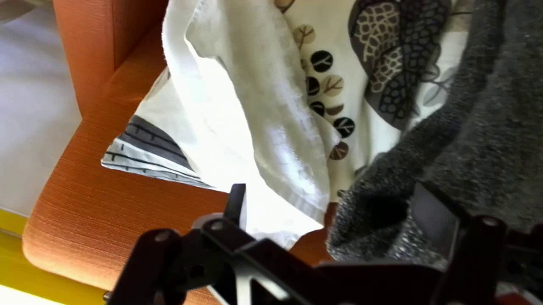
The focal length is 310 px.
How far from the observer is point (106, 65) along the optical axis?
0.46 m

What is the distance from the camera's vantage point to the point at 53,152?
51.1 cm

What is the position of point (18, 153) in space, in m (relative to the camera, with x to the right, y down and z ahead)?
(-0.405, 0.000, 0.496)

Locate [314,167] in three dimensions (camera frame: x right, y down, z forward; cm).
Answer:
(3.7, 1.2, 27.6)

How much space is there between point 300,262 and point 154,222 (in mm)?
315

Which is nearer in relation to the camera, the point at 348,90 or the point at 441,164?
the point at 441,164

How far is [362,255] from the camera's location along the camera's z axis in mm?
189

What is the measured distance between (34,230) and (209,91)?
0.28 meters

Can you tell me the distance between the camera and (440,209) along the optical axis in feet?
0.44

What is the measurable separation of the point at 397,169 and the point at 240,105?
121 millimetres

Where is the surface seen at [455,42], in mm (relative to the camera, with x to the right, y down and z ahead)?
(162, -100, 277)

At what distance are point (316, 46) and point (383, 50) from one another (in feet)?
0.20

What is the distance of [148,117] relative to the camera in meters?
0.29

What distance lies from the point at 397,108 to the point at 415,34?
70 millimetres

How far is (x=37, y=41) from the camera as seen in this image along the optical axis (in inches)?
24.83

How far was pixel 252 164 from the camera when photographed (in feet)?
0.84

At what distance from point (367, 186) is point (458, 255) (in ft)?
0.41

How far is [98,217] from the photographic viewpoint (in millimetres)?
356

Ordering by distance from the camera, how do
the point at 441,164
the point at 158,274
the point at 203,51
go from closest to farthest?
1. the point at 158,274
2. the point at 441,164
3. the point at 203,51

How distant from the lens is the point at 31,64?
23.49 inches

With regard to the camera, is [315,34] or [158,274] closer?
[158,274]

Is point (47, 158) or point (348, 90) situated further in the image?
point (47, 158)

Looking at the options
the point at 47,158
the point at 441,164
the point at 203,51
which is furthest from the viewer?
the point at 47,158
